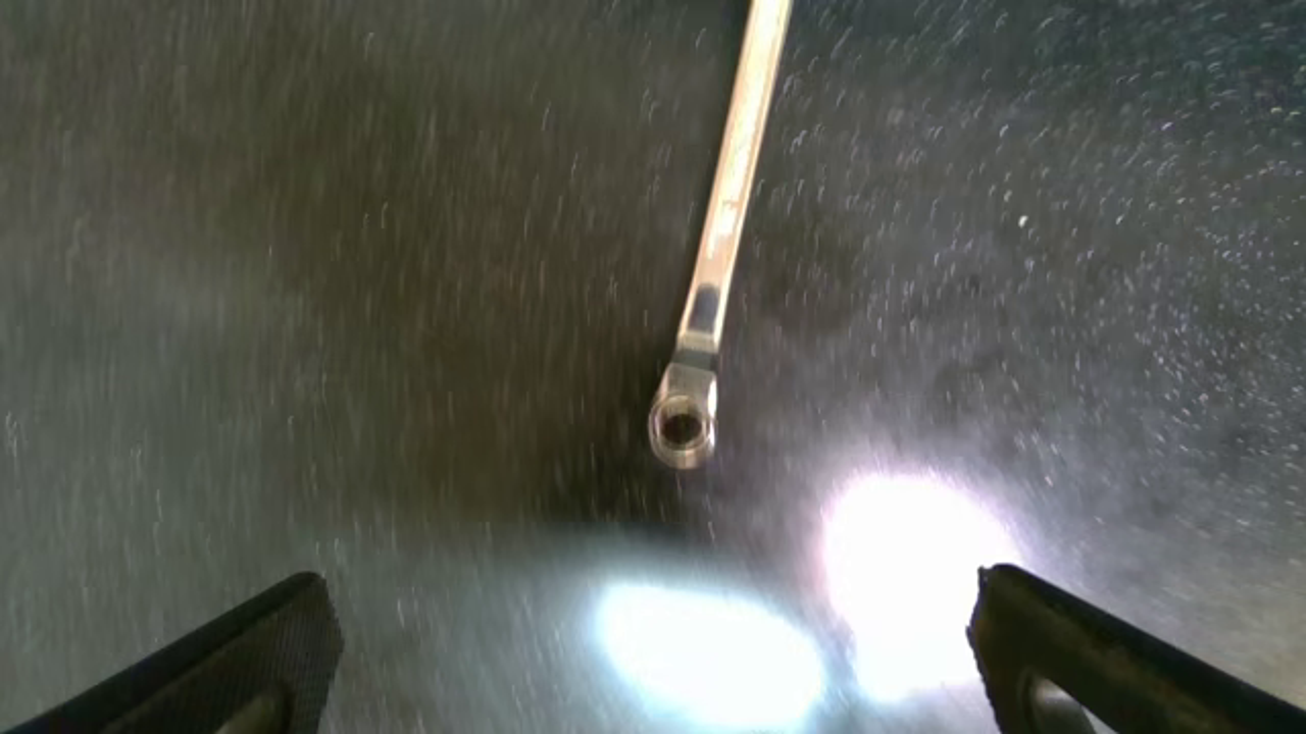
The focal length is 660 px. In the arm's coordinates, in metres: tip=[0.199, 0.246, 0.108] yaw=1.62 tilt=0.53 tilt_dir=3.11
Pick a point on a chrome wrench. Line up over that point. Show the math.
Chrome wrench: at (682, 416)
Spot straight below the gripper: (646, 511)
Gap right in the image ≈ 0.010 m
Gap up in the image ≈ 0.028 m
Image right, in the arm's axes = (cos(yaw), sin(yaw)) = (cos(1.62), sin(1.62)) = (-0.049, 0.999)
Image up, in the arm's axes = (-sin(yaw), cos(yaw)) = (-0.999, -0.049)
Move = gap right * image right + gap up * image up = 0.010 * (-0.049, 0.999) + 0.028 * (-0.999, -0.049) = (-0.028, 0.009) m
Goal = tip + move = (0.199, 0.246) + (-0.028, 0.009) = (0.171, 0.255) m
Length of the move = sqrt((-0.028)^2 + 0.009^2) = 0.029 m
Lined up to begin with (within 0.02 m)? 0.029 >= 0.02, so no
